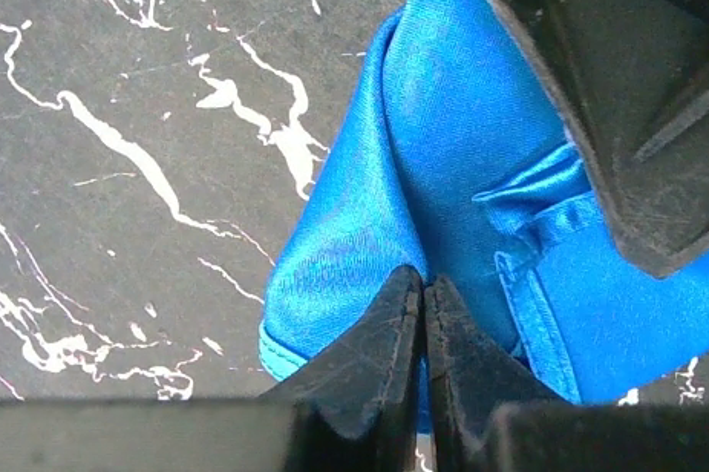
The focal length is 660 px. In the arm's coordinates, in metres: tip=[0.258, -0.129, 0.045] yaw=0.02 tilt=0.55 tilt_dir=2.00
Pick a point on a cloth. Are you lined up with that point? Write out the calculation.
Cloth: at (450, 195)
Going straight down, the gripper lands at: (451, 225)
Error right in the image ~ 0.006 m
Error up in the image ~ 0.020 m
Image right, in the arm's axes = (cos(yaw), sin(yaw)) = (cos(0.02), sin(0.02)) = (1.000, 0.020)
Image up, in the arm's axes = (-sin(yaw), cos(yaw)) = (-0.020, 1.000)
Move = error right * image right + error up * image up = 0.006 * (1.000, 0.020) + 0.020 * (-0.020, 1.000) = (0.006, 0.020) m
New position = tip + move = (0.258, -0.129) + (0.006, 0.020) = (0.264, -0.109) m
Distance to move = sqrt(0.006**2 + 0.020**2) = 0.021 m
Lined up (within 0.02 m)? 0.021 >= 0.02, so no
